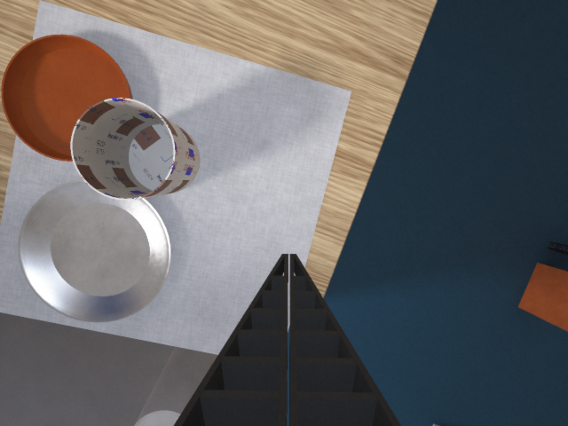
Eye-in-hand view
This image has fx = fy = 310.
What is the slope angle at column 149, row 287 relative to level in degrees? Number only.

20

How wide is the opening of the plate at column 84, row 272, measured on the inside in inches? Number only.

7.2

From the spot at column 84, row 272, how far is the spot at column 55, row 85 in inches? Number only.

9.3

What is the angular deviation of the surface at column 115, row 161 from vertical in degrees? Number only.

0

